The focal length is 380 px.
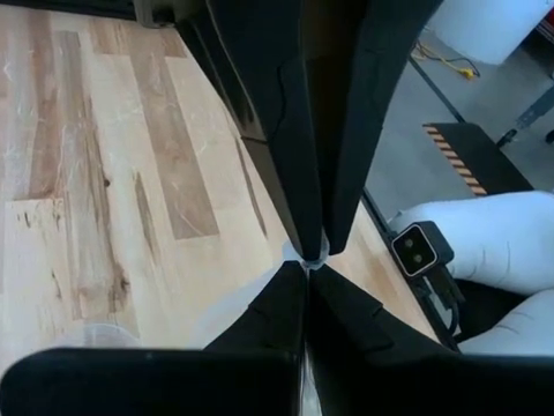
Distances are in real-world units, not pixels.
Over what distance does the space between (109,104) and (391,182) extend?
146.4 cm

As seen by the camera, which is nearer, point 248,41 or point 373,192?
point 248,41

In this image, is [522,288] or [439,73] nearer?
[522,288]

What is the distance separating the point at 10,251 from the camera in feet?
0.91

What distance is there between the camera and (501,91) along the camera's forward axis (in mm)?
2778

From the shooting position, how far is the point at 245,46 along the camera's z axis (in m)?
0.07

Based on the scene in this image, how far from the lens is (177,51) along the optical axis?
1.682 feet

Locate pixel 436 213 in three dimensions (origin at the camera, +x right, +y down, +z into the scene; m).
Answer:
(0.273, 0.009, 0.654)

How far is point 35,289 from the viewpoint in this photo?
0.27 meters

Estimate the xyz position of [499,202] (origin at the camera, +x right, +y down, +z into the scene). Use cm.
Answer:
(40.9, -0.9, 70.7)

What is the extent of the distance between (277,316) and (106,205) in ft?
1.00

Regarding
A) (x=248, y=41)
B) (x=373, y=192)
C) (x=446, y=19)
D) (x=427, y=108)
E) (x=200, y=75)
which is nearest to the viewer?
(x=248, y=41)

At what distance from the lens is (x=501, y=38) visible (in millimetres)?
2846

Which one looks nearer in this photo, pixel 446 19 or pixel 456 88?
pixel 456 88

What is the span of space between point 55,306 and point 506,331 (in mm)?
637

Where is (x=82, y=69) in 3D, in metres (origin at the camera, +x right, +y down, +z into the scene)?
(-0.228, -0.162, 0.426)

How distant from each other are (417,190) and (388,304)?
4.768 feet

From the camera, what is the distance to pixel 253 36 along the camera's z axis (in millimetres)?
73

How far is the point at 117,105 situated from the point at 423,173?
1651 millimetres

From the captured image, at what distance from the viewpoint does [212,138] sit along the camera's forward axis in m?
0.43

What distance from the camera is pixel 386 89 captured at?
8.7 cm

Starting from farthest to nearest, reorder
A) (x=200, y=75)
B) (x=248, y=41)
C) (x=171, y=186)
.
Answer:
(x=200, y=75) → (x=171, y=186) → (x=248, y=41)

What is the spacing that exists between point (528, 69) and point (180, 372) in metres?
4.04
